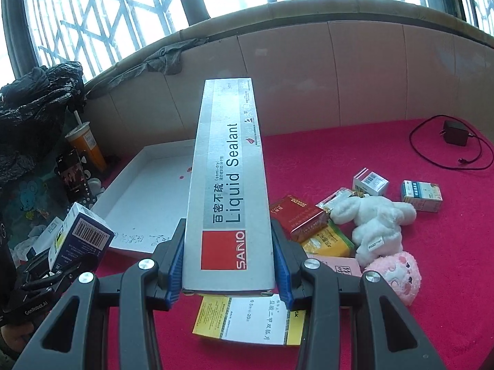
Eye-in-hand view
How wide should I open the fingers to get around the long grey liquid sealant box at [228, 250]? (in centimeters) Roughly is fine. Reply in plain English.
The long grey liquid sealant box at [228, 250] has a width of 4 cm.

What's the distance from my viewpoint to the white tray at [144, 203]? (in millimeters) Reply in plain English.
Measured from the camera, the white tray at [144, 203] is 405 mm away.

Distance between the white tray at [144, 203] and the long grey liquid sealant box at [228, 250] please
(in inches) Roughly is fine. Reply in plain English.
Going straight from the white tray at [144, 203] to the long grey liquid sealant box at [228, 250] covers 14 in.

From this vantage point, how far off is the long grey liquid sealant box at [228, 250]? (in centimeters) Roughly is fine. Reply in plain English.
The range from the camera to the long grey liquid sealant box at [228, 250] is 9 cm.

